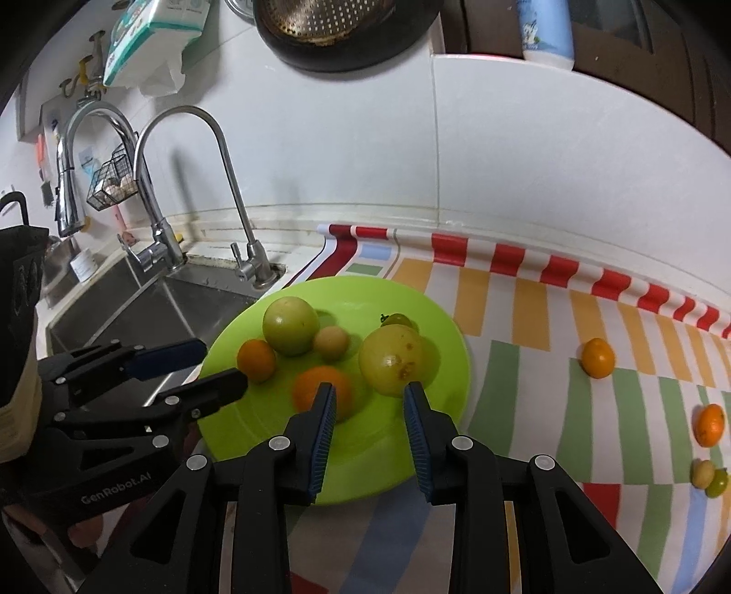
* **depth to the point at column 357, row 204 (centimetres):** 34.6
* **depth to the point at column 330, row 190 (centimetres):** 34.6
* **depth to the point at column 454, row 393 (centimetres):** 17.7
* **depth to the point at column 551, row 352 (centimetres):** 21.0
